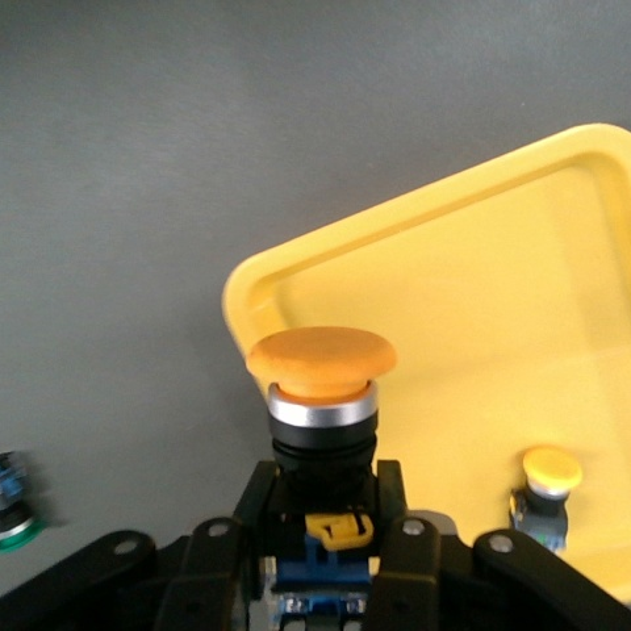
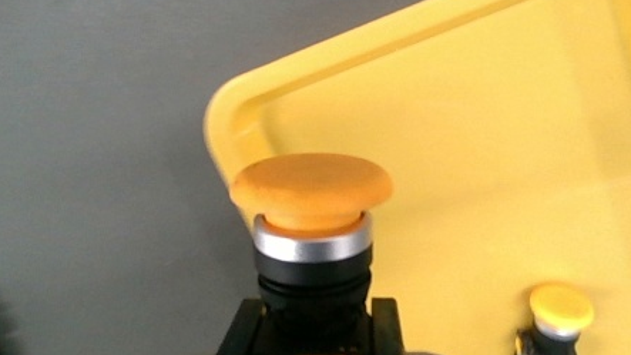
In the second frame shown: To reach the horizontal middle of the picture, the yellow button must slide left.
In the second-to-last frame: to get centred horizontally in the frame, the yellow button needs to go left.
